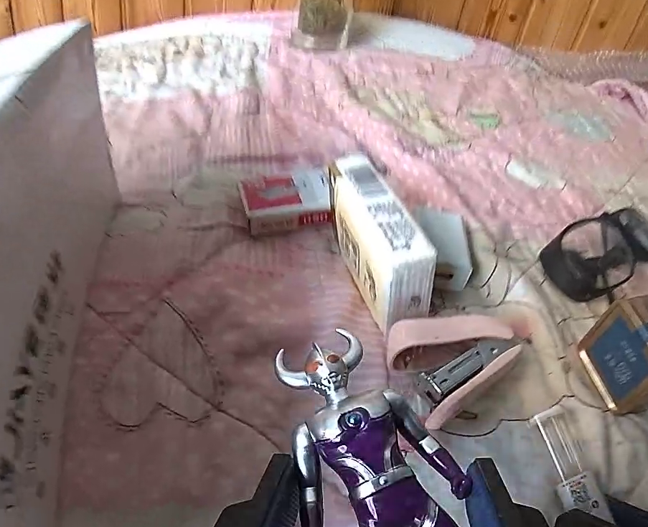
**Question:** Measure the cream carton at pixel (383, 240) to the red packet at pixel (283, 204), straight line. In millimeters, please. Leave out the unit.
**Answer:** 83

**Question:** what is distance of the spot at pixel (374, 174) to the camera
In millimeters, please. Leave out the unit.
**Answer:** 209

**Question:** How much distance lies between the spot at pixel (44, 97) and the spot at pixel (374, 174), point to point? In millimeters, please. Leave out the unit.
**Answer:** 156

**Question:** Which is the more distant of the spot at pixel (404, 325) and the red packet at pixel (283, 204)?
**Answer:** red packet at pixel (283, 204)

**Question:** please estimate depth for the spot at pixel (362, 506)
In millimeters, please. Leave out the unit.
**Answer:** 97

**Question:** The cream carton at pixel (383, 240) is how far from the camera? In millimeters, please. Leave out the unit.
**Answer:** 179

